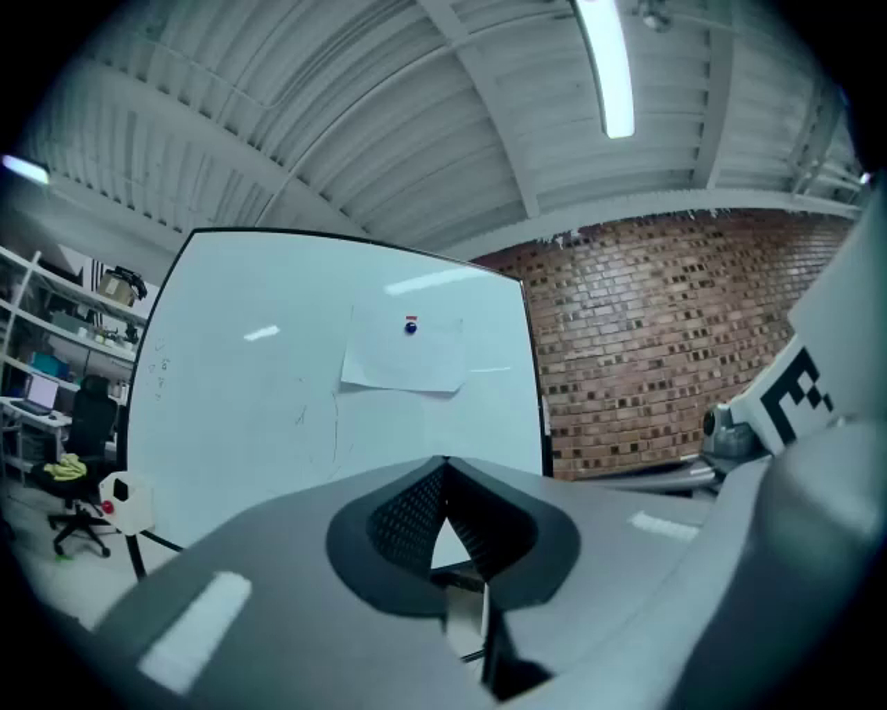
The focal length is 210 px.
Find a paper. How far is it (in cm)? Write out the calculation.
Location: (385, 358)
Edges: (347, 340), (463, 352)
Apparent size = sqrt((463 - 347)^2 + (352 - 340)^2) = 117 px
Physical size: about 28.8 cm
Depth = focal length * physical size / apparent size = 210 * 28.8 / 117 = 51.7 cm
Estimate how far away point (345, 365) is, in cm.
44.1
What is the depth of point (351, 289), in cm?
49.0
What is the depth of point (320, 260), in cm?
48.1
